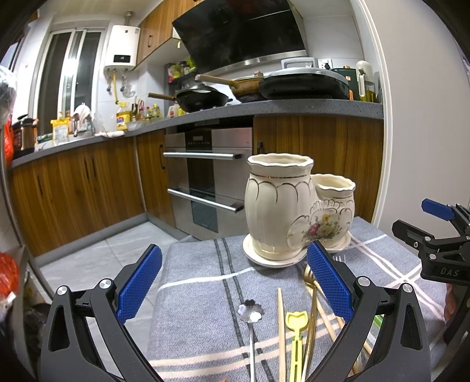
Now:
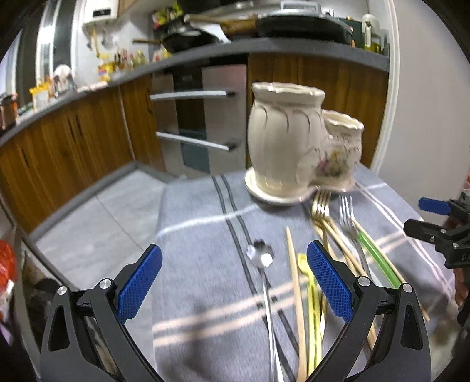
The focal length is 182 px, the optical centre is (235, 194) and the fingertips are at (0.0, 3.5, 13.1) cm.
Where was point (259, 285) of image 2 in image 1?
[247, 338]
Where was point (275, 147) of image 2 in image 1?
[266, 216]
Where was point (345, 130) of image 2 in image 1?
[335, 193]
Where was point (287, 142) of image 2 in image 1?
[277, 211]
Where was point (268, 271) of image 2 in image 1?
[257, 326]
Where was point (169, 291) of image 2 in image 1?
[165, 336]
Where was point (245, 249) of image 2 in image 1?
[237, 306]
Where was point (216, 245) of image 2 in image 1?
[211, 301]
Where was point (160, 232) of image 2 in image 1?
[162, 285]
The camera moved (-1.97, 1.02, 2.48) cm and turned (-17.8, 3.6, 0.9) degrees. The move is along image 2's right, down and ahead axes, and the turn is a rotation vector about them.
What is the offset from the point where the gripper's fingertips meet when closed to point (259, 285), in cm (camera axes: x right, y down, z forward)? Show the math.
Match in image 1: (247, 338)
Lens distortion: significant, but it mostly cancels in the depth
Without the rotation = (247, 338) rotated by (17.8, -3.6, -0.9) degrees = (236, 262)
Parallax in x = 236 − 259 = -23 px
Pixels from centre = 236 − 235 = 1 px
Depth = (focal length × move right − pixels from centre × move ahead) ÷ parallax = (182 × (-1.97) − 1 × 2.48) ÷ (-23) = (-358.54 − 2.48) ÷ (-23) = -361.02 ÷ (-23) = 15.7 cm
Right of the camera ≈ 2.3 cm
Down from the camera ≈ 8.7 cm
Offset = (right, down, depth) − fingertips = (2.3, 8.7, 15.7) − (0.0, 3.5, 13.1) = (2.3, 5.2, 2.6) cm
Is that point where the fingertips would close? no
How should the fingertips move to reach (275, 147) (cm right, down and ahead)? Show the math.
Match in image 1: (266, 216)
Lens distortion: small
Without the rotation = (266, 216) rotated by (17.8, -3.6, -0.9) degrees = (254, 159)
Parallax in x = 254 − 275 = -21 px
Pixels from centre = 254 − 235 = 19 px
Depth = (focal length × move right − pixels from centre × move ahead) ÷ parallax = (182 × (-1.97) − 19 × 2.48) ÷ (-21) = (-358.54 − 47.12) ÷ (-21) = -405.66 ÷ (-21) = 19.3 cm
Right of the camera ≈ 4.5 cm
Down from the camera ≈ -5.2 cm
Offset = (right, down, depth) − fingertips = (4.5, -5.2, 19.3) − (0.0, 3.5, 13.1) = (4.5, -8.7, 6.2) cm
Is that point where the fingertips would close? no
